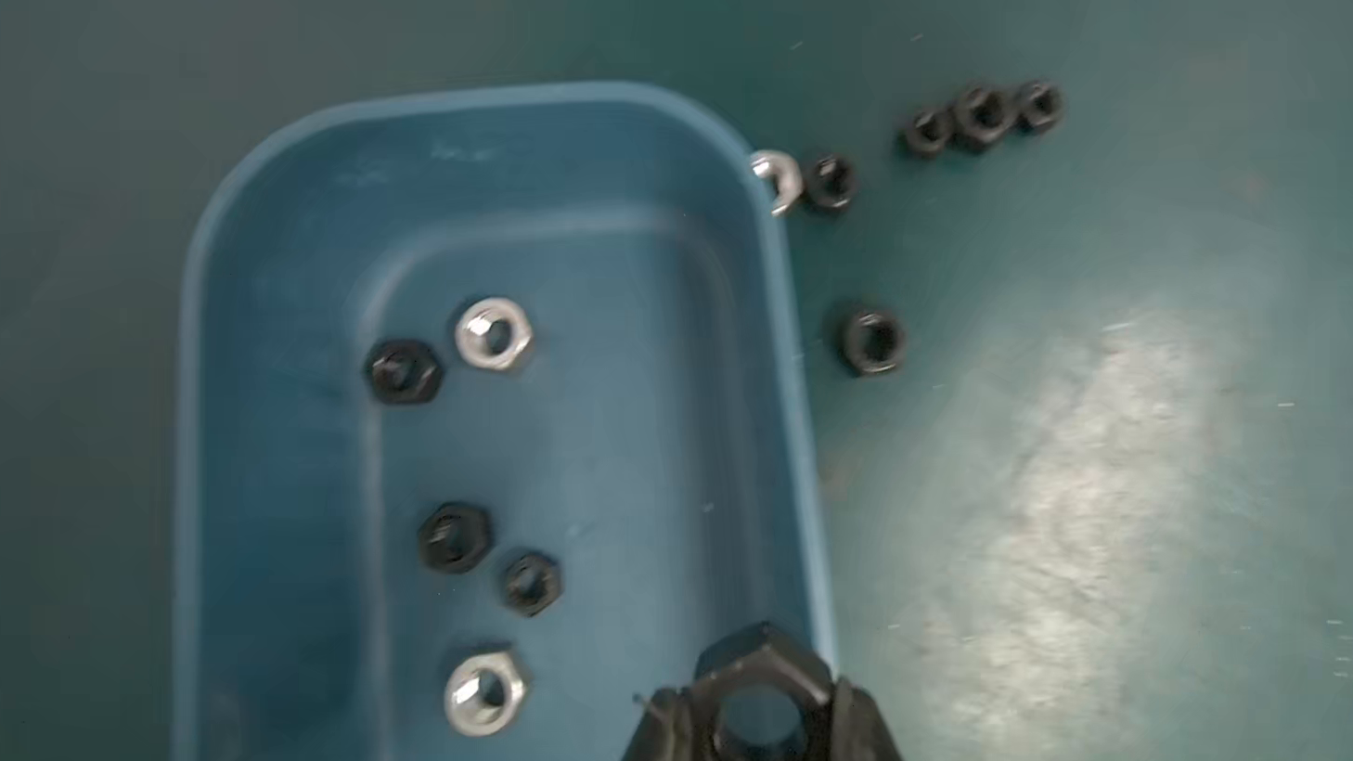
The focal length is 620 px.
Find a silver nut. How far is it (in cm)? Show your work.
Location: (485, 689)
Opposite edges: (445, 707), (526, 680)
Apparent span = sqrt((526 - 445)^2 + (707 - 680)^2) = 85 px
Physical span: about 2.9 cm
Depth = focal length * physical span / apparent span = 620 * 2.9 / 85 = 21.2 cm
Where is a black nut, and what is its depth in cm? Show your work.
Location: (405, 368)
Opposite edges: (367, 372), (442, 372)
Apparent span = 442 - 367 = 75 px
Physical span: about 2.5 cm
Depth = focal length * physical span / apparent span = 620 * 2.5 / 75 = 20.7 cm
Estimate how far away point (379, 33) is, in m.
0.243
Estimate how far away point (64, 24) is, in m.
0.235
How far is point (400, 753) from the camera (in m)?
0.209
